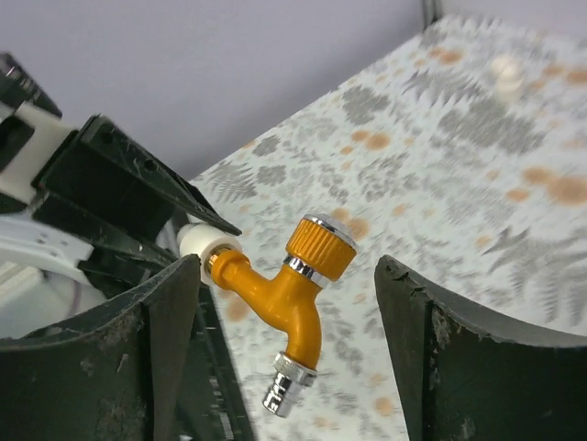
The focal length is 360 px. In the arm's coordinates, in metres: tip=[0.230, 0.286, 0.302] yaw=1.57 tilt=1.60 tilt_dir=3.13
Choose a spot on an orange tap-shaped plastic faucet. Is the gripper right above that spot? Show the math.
Orange tap-shaped plastic faucet: at (321, 248)
Spot straight below the gripper: (406, 417)
Gap right in the image: about 0.004 m
Gap up in the image: about 0.032 m
Image right, in the arm's axes = (cos(yaw), sin(yaw)) = (cos(1.57), sin(1.57)) = (0.001, 1.000)
Image up, in the arm's axes = (-sin(yaw), cos(yaw)) = (-1.000, 0.001)
Move = gap right * image right + gap up * image up = 0.004 * (0.001, 1.000) + 0.032 * (-1.000, 0.001) = (-0.032, 0.004) m
Goal = tip + move = (0.230, 0.286) + (-0.032, 0.004) = (0.198, 0.290) m
Length of the move = sqrt((-0.032)^2 + 0.004^2) = 0.032 m
Lined up (within 0.02 m)? 0.032 >= 0.02, so no
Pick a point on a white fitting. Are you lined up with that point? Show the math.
White fitting: at (198, 239)
Spot straight below the gripper: (406, 417)
Gap right in the image: about -0.085 m
Gap up in the image: about 0.071 m
Image right, in the arm's axes = (cos(yaw), sin(yaw)) = (cos(1.57), sin(1.57)) = (0.001, 1.000)
Image up, in the arm's axes = (-sin(yaw), cos(yaw)) = (-1.000, 0.001)
Move = gap right * image right + gap up * image up = -0.085 * (0.001, 1.000) + 0.071 * (-1.000, 0.001) = (-0.071, -0.085) m
Goal = tip + move = (0.230, 0.286) + (-0.071, -0.085) = (0.159, 0.201) m
Length of the move = sqrt((-0.071)^2 + (-0.085)^2) = 0.111 m
Lined up (within 0.02 m)? 0.111 >= 0.02, so no
